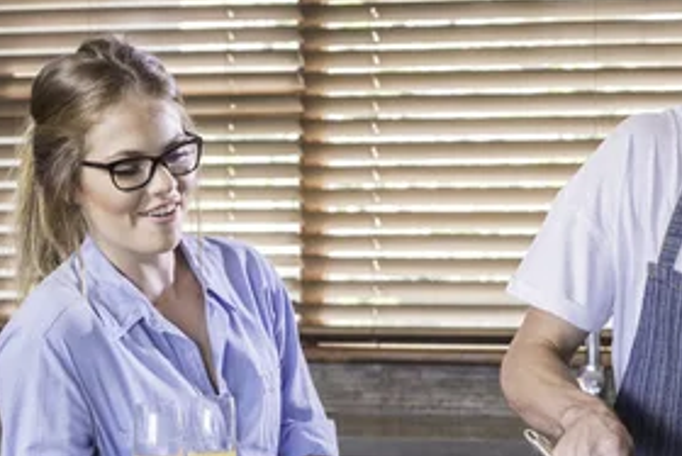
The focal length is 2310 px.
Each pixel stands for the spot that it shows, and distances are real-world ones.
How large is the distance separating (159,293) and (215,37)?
86.5 inches

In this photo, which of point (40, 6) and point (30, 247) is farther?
point (40, 6)

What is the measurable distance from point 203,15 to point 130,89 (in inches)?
87.9

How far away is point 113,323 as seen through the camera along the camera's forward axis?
9.78 feet

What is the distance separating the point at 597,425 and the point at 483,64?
2.48 metres

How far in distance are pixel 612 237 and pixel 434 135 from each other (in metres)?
2.03

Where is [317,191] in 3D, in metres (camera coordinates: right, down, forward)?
(-0.05, -0.08, 5.15)

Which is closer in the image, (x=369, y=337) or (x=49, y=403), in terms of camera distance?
(x=49, y=403)

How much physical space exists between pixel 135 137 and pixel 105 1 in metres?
2.38

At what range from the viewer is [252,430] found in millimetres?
3111

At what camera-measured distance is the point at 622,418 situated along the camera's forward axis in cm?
303

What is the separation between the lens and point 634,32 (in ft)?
16.1

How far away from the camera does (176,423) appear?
97.2 inches

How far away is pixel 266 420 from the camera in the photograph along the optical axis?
3130 millimetres

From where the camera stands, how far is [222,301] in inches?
123

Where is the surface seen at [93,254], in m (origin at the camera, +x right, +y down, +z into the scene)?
(-0.32, 0.04, 3.05)

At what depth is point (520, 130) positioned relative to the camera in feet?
16.3

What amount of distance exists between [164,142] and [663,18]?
2.12 meters

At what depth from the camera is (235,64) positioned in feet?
17.1

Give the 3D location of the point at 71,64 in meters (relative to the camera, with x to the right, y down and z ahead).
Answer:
(-0.35, -0.21, 3.06)
